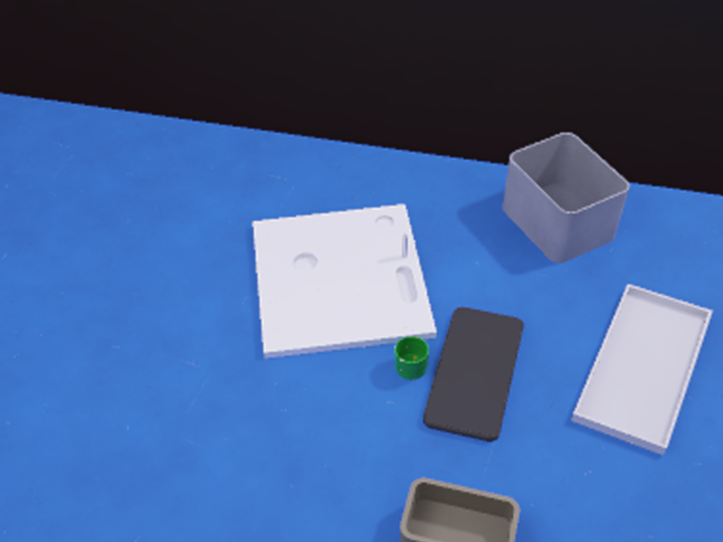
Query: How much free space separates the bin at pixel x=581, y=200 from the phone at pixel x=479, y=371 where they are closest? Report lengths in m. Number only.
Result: 0.09
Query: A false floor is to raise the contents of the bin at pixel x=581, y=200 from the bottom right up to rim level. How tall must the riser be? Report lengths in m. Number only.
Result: 0.07
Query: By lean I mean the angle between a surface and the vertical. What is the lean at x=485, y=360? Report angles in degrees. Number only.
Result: 90
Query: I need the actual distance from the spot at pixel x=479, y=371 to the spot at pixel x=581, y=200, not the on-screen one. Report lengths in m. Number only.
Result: 0.26
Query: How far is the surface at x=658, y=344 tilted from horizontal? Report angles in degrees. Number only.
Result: 0
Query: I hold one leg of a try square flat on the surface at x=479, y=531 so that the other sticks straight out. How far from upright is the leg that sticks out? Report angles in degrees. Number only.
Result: 0
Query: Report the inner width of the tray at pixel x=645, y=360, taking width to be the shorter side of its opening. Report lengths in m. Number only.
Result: 0.08
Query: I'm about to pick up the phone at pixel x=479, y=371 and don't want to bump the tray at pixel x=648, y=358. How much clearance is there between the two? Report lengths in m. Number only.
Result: 0.06
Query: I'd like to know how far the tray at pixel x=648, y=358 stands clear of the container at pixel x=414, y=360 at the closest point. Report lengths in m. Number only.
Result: 0.14
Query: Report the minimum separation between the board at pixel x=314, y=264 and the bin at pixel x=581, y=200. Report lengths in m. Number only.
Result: 0.10
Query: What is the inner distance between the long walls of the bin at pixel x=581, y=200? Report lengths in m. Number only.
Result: 0.08
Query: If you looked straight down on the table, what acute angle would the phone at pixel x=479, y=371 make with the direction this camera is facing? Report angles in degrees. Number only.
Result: 17
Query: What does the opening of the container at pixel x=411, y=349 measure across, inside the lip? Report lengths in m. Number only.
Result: 0.03
